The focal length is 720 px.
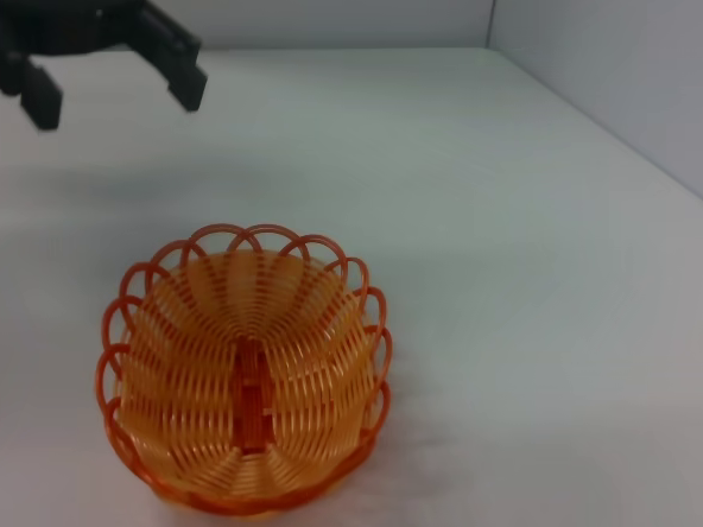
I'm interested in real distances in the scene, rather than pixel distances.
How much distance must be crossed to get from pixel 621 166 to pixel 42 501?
0.475m

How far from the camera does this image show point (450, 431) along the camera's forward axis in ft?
1.063

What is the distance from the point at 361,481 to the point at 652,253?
10.63 inches

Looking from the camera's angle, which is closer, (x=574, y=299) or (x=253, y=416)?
(x=253, y=416)

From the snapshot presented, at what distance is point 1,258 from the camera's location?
0.413 m

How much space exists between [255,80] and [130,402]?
0.460 meters

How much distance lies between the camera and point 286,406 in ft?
1.046

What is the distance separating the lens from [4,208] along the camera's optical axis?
18.06 inches

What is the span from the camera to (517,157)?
57.8 centimetres

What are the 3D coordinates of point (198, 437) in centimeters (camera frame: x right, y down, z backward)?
(-6.3, 7.2, -29.7)

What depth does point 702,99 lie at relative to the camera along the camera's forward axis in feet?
1.710

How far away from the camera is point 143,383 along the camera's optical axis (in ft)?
0.993

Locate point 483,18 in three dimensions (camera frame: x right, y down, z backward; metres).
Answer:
(0.146, -0.270, -0.795)

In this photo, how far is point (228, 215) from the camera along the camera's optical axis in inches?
18.54

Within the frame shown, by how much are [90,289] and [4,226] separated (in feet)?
0.300

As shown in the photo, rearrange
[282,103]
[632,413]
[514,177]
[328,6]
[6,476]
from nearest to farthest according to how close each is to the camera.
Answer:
[6,476] < [632,413] < [514,177] < [282,103] < [328,6]

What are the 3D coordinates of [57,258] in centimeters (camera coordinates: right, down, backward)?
(-16.9, -0.3, -41.7)

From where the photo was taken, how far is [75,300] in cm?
38.5

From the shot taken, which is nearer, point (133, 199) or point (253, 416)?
point (253, 416)

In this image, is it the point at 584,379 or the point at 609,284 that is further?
the point at 609,284

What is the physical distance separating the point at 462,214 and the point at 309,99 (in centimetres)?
23.1

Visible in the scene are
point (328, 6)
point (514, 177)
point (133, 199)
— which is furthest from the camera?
point (328, 6)

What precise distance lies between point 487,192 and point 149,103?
0.991 ft
